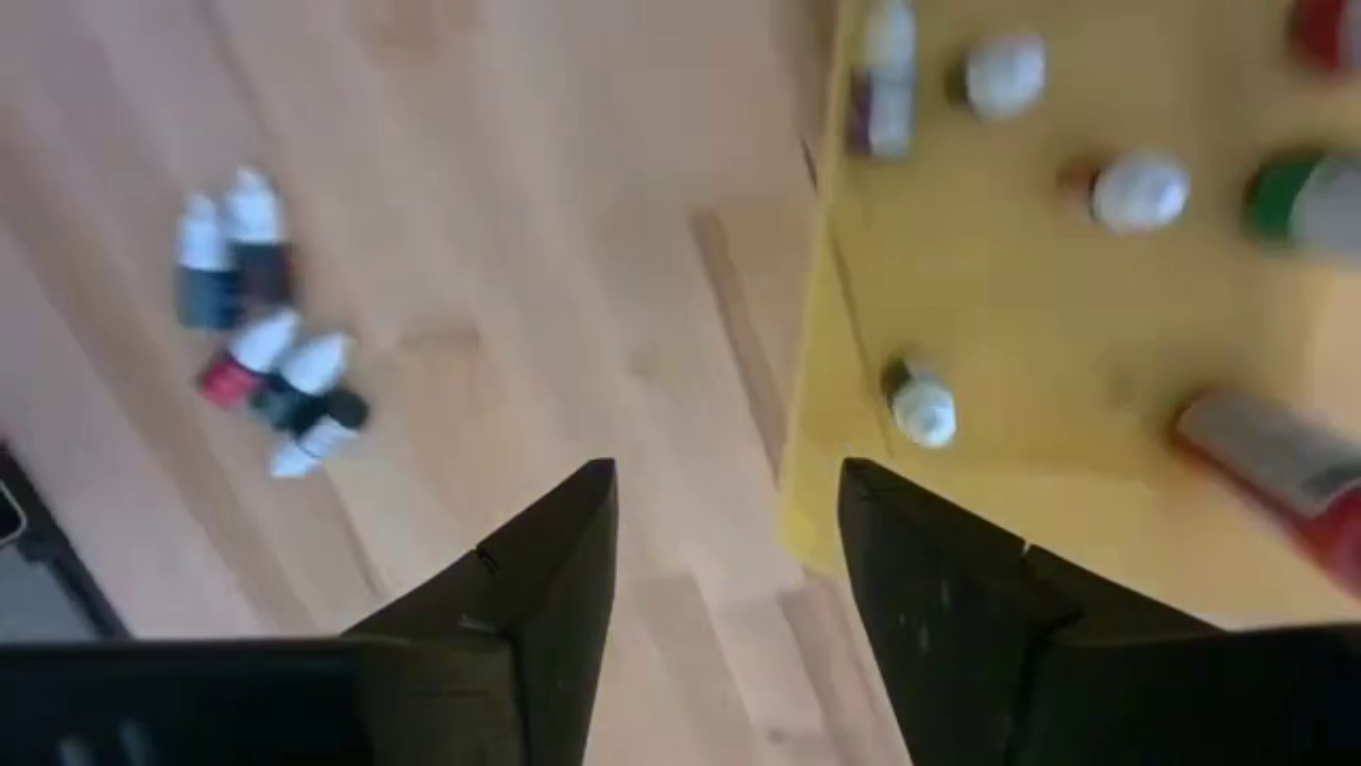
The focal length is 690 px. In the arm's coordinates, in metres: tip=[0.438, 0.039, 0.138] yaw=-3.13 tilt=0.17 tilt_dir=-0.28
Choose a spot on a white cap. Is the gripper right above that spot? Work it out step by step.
White cap: pixel (1140, 192)
Spot straight below the gripper: (773, 307)
Offset right in the picture: about 0.097 m
Offset up in the picture: about 0.043 m
Picture right, in the arm's axes = (cos(yaw), sin(yaw)) = (cos(-3.13), sin(-3.13)) = (-1.000, -0.012)
Picture up, in the arm's axes = (-sin(yaw), cos(yaw)) = (0.012, -1.000)
Move = offset right * picture right + offset up * picture up = 0.097 * (-1.000, -0.012) + 0.043 * (0.012, -1.000) = (-0.096, -0.044) m
Goal = tip + move = (0.438, 0.039) + (-0.096, -0.044) = (0.342, -0.005) m
Distance to move = sqrt((-0.096)^2 + (-0.044)^2) = 0.106 m
Lined up (within 0.02 m)? 0.106 >= 0.02, so no
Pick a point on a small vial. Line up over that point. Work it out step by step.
Small vial: pixel (209, 277)
Spot straight below the gripper: (773, 307)
Offset right in the picture: about -0.201 m
Offset up in the picture: about 0.010 m
Picture right, in the arm's axes = (cos(yaw), sin(yaw)) = (cos(-3.13), sin(-3.13)) = (-1.000, -0.012)
Picture up, in the arm's axes = (-sin(yaw), cos(yaw)) = (0.012, -1.000)
Move = offset right * picture right + offset up * picture up = -0.201 * (-1.000, -0.012) + 0.010 * (0.012, -1.000) = (0.201, -0.008) m
Goal = tip + move = (0.438, 0.039) + (0.201, -0.008) = (0.639, 0.031) m
Distance to move = sqrt(0.201^2 + (-0.008)^2) = 0.201 m
Lined up to begin with (within 0.02 m)? 0.201 >= 0.02, so no
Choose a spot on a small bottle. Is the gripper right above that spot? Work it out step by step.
Small bottle: pixel (243, 362)
Spot straight below the gripper: (773, 307)
Offset right in the picture: about -0.193 m
Offset up in the picture: about -0.022 m
Picture right, in the arm's axes = (cos(yaw), sin(yaw)) = (cos(-3.13), sin(-3.13)) = (-1.000, -0.012)
Picture up, in the arm's axes = (-sin(yaw), cos(yaw)) = (0.012, -1.000)
Move = offset right * picture right + offset up * picture up = -0.193 * (-1.000, -0.012) + (-0.022) * (0.012, -1.000) = (0.193, 0.024) m
Goal = tip + move = (0.438, 0.039) + (0.193, 0.024) = (0.631, 0.063) m
Distance to move = sqrt(0.193^2 + 0.024^2) = 0.194 m
Lined up (within 0.02 m)? 0.194 >= 0.02, so no
